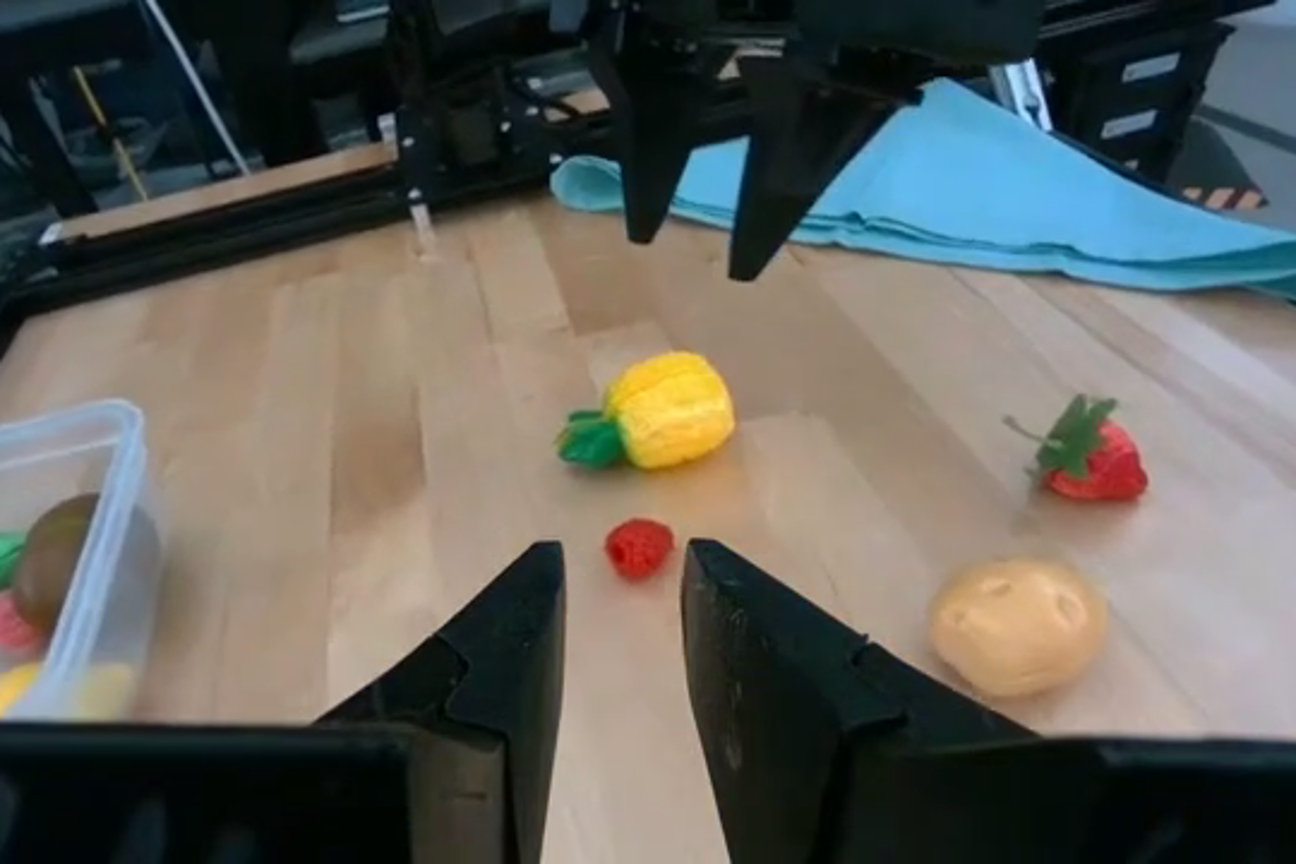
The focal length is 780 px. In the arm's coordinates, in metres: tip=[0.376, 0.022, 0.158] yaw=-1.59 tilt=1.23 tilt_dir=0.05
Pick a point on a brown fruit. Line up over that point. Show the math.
Brown fruit: pixel (56, 538)
Going straight down, the gripper lands: below the image
Offset right in the image ≈ -0.235 m
Offset up in the image ≈ 0.142 m
Image right, in the arm's axes = (cos(yaw), sin(yaw)) = (cos(-1.59), sin(-1.59)) = (-0.019, -1.000)
Image up, in the arm's axes = (-sin(yaw), cos(yaw)) = (1.000, -0.019)
Move = offset right × image right + offset up × image up = -0.235 × (-0.019, -1.000) + 0.142 × (1.000, -0.019) = (0.146, 0.232) m
New position = tip + move = (0.376, 0.022) + (0.146, 0.232) = (0.522, 0.254) m
Length of the move = √(0.146² + 0.232²) = 0.274 m
Lined up before moving (within 0.02 m)? 0.274 ≥ 0.02, so no
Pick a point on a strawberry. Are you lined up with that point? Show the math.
Strawberry: pixel (1090, 469)
Going straight down, the gripper lands: below the image
Offset right in the image ≈ 0.165 m
Offset up in the image ≈ 0.141 m
Image right, in the arm's axes = (cos(yaw), sin(yaw)) = (cos(-1.59), sin(-1.59)) = (-0.019, -1.000)
Image up, in the arm's axes = (-sin(yaw), cos(yaw)) = (1.000, -0.019)
Move = offset right × image right + offset up × image up = 0.165 × (-0.019, -1.000) + 0.141 × (1.000, -0.019) = (0.138, -0.168) m
New position = tip + move = (0.376, 0.022) + (0.138, -0.168) = (0.514, -0.146) m
Length of the move = √(0.138² + (-0.168)²) = 0.217 m
Lined up (within 0.02 m)? 0.217 ≥ 0.02, so no
